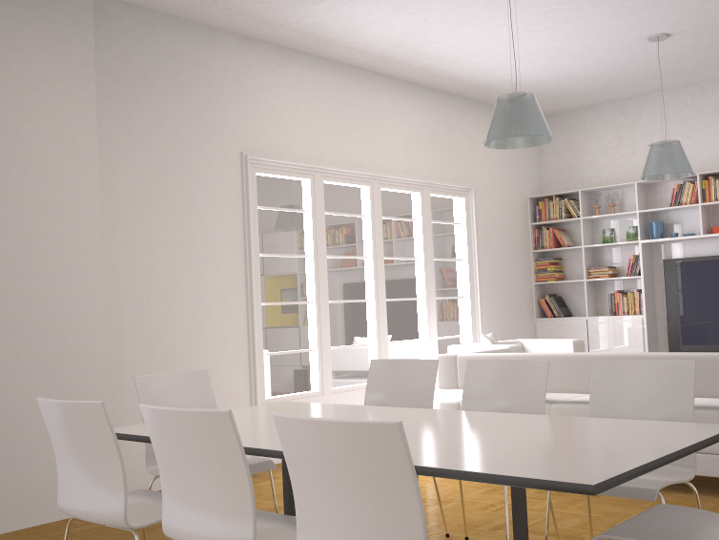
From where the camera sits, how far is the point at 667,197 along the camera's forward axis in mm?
9392

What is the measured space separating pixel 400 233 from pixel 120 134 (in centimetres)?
327

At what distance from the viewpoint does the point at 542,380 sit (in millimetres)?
4118

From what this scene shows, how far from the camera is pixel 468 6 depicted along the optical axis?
650cm

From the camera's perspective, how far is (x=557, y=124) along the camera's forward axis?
10379 mm

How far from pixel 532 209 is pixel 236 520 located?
8.15 meters

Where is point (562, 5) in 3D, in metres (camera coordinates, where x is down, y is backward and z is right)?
(-2.05, -6.58, 1.57)

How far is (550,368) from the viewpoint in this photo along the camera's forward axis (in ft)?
18.9

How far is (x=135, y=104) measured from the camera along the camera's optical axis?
605 cm

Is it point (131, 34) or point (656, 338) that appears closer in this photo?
point (131, 34)

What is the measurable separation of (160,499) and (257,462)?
849 millimetres

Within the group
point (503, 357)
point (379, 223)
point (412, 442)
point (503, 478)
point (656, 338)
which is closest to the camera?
point (503, 478)

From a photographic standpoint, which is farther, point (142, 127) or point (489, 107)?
point (489, 107)

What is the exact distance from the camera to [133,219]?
597 centimetres

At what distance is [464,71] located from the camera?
829cm

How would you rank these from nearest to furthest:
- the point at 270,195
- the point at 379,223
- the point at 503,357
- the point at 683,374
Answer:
the point at 683,374 → the point at 503,357 → the point at 270,195 → the point at 379,223

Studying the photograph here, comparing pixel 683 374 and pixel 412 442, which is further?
pixel 683 374

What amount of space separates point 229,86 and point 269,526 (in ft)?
14.8

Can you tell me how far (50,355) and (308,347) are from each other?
2.54 metres

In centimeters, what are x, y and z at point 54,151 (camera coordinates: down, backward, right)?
(-76, -535, -194)

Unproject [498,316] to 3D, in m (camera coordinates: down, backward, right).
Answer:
(0.52, -9.53, 1.56)

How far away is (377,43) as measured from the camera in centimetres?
729

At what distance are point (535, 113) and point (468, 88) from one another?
3679mm
